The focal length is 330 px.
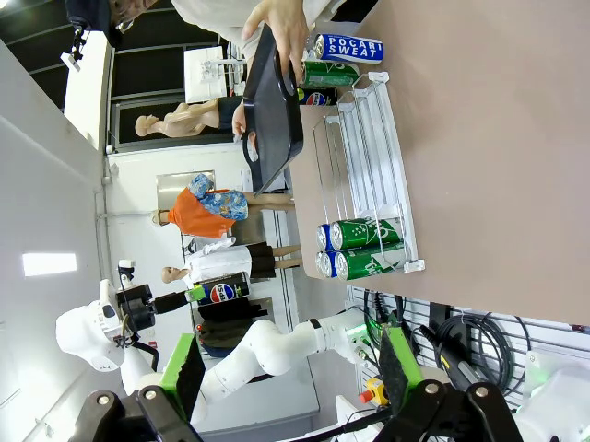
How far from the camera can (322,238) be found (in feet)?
2.115

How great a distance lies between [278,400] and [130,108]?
4.940 m

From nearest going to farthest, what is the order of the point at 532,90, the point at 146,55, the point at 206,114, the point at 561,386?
the point at 532,90
the point at 561,386
the point at 206,114
the point at 146,55

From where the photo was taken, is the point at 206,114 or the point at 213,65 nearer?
the point at 206,114

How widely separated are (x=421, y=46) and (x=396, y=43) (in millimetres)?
75

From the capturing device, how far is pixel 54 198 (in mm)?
2645

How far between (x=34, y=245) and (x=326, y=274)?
2708mm

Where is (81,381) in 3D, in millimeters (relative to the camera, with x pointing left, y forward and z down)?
(2022, 2456, 1459)

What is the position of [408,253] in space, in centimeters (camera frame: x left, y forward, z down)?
(-20.8, 58.9, 4.8)

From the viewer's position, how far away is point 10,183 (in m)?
1.852

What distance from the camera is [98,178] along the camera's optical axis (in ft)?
12.822

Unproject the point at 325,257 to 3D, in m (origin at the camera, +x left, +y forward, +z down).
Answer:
(-0.058, 0.637, 0.057)

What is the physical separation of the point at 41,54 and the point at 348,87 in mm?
4970

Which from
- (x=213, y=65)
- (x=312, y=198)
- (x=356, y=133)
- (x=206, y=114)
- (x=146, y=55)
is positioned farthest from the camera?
(x=146, y=55)

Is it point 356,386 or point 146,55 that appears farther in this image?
point 146,55

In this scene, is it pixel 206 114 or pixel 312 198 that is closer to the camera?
pixel 312 198

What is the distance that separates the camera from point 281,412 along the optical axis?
4.753m

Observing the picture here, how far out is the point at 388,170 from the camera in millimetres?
634

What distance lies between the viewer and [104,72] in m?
3.679

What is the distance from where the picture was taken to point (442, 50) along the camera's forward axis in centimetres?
43.3

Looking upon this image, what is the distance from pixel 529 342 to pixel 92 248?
4.163 metres

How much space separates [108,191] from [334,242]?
443.1cm

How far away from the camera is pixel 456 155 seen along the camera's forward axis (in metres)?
0.454
